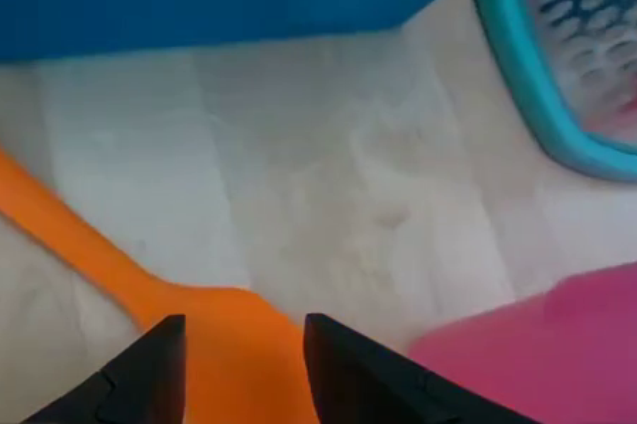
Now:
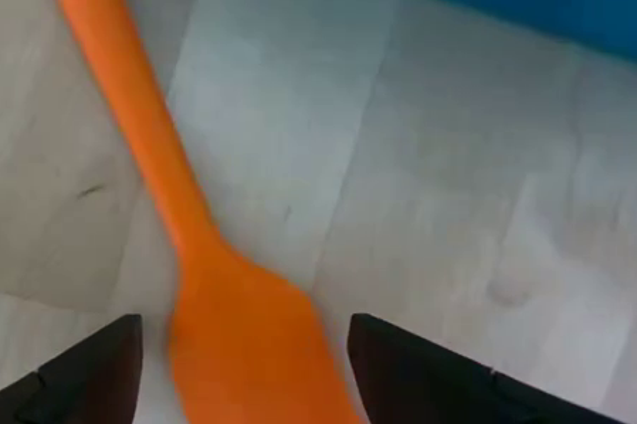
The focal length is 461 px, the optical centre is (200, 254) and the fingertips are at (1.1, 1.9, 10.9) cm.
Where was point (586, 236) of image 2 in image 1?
[411, 154]
